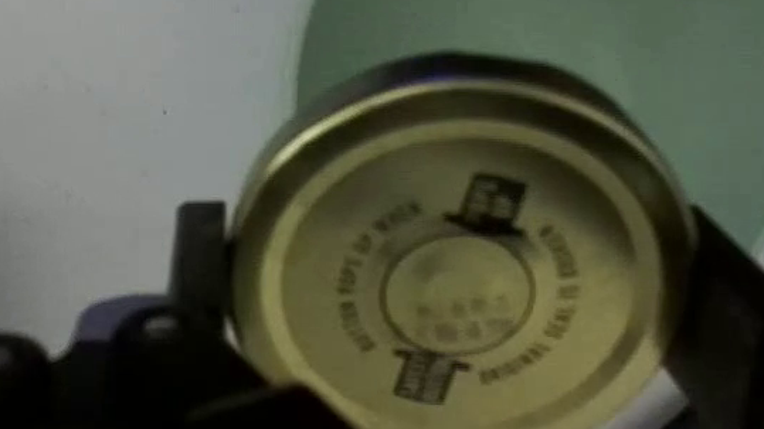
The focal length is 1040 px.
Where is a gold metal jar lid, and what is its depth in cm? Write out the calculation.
Pixel: (462, 220)
Opposite edges: (279, 134), (651, 375)
Span in the image = sqrt((651 - 279)^2 + (375 - 134)^2) = 443 px
True span ≈ 6.6 cm
Distance = focal length * true span / span in the image = 1040 * 6.6 / 443 = 15.5 cm
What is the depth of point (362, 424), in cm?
15.6
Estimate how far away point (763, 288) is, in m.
0.135
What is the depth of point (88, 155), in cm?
32.6
